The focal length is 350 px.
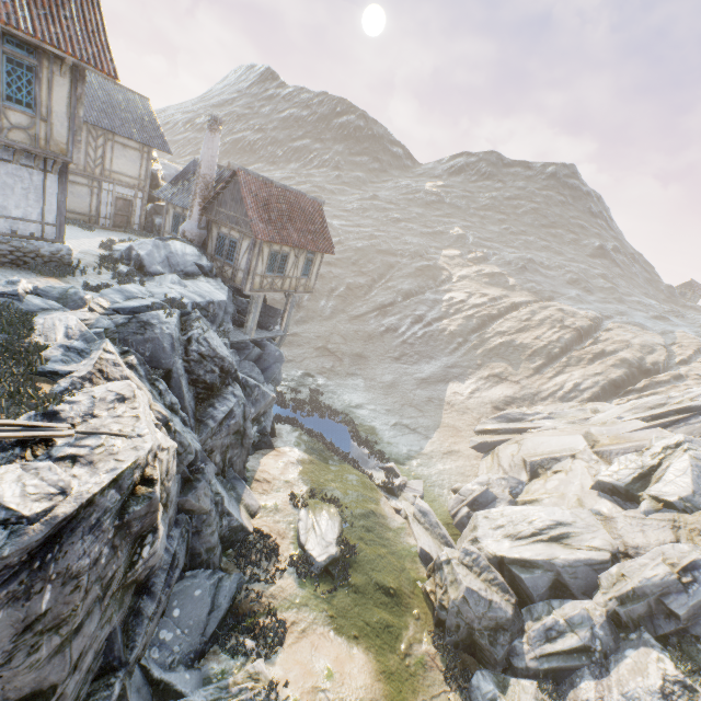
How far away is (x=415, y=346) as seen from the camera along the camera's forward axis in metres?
41.2

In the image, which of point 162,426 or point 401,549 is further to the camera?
point 401,549

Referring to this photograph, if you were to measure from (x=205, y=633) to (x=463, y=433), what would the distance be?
24382mm

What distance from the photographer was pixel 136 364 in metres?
9.02

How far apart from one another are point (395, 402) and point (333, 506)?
16.8m

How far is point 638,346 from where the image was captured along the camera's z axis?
132ft

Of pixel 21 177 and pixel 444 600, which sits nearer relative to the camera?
pixel 21 177

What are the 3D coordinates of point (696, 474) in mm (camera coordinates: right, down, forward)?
(16114, 5797, 16344)

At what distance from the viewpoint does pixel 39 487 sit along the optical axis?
4793 mm

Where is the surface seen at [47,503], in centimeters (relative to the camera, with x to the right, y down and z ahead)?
(-407, 205, 471)

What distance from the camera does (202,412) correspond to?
13.4 m

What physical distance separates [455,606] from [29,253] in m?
20.7

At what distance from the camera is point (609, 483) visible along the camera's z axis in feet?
60.4

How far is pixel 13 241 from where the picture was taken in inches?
481

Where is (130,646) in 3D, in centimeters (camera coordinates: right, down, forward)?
(-450, 607, 718)

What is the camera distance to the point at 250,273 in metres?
19.2

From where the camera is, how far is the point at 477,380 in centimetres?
3703

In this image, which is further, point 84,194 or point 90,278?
point 84,194

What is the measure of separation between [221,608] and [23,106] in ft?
54.5

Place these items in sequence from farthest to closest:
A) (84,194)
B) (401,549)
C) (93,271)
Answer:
(84,194), (401,549), (93,271)

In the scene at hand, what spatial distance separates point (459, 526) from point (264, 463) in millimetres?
11981

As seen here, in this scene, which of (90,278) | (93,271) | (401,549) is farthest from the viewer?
(401,549)

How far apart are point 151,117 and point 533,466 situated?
3509cm
